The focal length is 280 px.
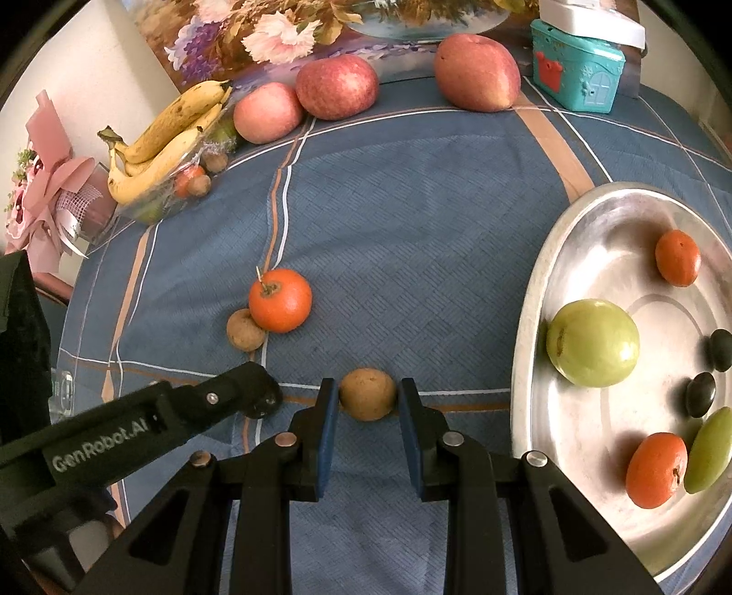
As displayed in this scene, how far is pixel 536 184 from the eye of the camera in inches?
5.35

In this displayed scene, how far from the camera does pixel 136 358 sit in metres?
0.201

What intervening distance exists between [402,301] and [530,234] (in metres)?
0.082

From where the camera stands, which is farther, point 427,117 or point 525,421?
point 427,117

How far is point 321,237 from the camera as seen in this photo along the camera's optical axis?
0.569ft

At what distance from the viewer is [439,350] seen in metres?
0.132

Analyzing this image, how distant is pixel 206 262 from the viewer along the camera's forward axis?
0.204m

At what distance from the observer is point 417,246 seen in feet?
0.494

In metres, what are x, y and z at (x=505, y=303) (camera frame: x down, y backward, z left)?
(-0.005, -0.128, -0.070)

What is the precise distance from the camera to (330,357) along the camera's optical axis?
149 mm

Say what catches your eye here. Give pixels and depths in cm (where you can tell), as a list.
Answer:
- stem (264, 287): 14.1 cm
- teal house-shaped box (576, 73)
- green fruit (592, 342): 8.2 cm
- metal tray (540, 274): 9.9 cm
- flower painting (256, 36)
- small brown fruit (367, 394): 11.9 cm

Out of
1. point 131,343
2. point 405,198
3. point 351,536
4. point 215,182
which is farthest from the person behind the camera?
point 215,182

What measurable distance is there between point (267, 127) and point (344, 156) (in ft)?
0.344

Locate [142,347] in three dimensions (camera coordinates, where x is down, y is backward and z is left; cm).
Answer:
(3.1, -20.2, 20.9)

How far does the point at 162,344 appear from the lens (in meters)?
0.193

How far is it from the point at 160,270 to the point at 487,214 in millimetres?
292

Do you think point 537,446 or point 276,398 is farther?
point 276,398

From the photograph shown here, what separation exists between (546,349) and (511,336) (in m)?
0.023
